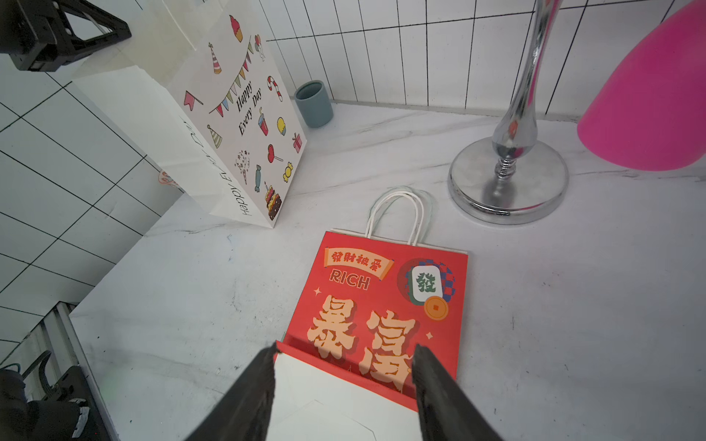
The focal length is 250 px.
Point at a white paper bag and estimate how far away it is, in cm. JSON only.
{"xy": [187, 86], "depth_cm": 27.4}
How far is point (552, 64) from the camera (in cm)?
37.0
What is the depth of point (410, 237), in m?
0.357
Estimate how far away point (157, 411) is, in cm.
34.2
